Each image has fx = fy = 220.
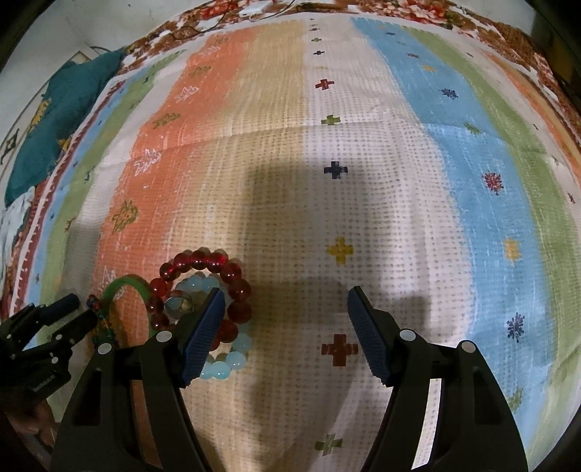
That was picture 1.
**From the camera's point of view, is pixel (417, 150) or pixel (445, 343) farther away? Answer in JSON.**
{"estimate": "pixel (417, 150)"}

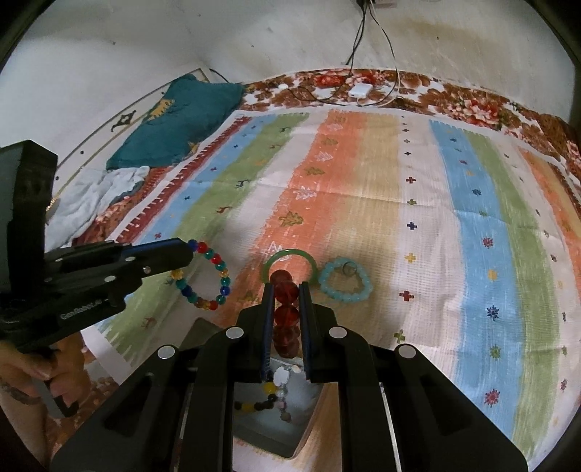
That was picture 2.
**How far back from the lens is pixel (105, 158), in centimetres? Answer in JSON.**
{"estimate_cm": 62.7}

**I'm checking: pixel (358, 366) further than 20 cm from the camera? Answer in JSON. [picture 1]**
{"estimate": false}

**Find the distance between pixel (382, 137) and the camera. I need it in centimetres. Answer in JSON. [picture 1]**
{"estimate_cm": 15.2}

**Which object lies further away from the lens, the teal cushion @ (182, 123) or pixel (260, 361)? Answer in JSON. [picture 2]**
{"estimate": "teal cushion @ (182, 123)"}

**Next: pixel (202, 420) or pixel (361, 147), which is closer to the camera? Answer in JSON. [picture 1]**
{"estimate": "pixel (202, 420)"}

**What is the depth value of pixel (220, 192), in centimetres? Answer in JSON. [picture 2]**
{"estimate_cm": 45.7}

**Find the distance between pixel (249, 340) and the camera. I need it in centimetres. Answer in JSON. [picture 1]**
{"estimate_cm": 11.8}

